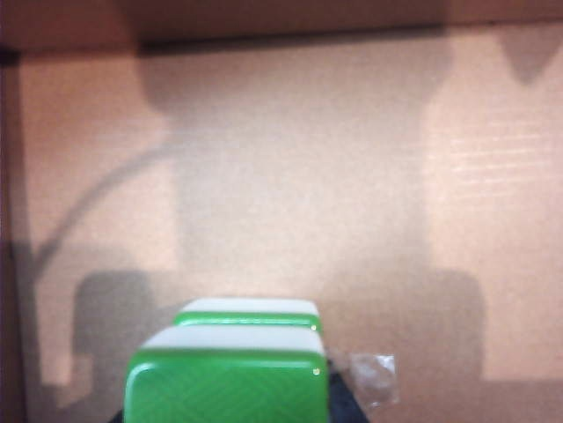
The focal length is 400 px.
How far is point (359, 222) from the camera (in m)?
0.104
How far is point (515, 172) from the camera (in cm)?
10.5
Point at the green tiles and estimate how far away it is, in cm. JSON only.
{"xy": [229, 383], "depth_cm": 5.9}
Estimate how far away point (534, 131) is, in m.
0.105
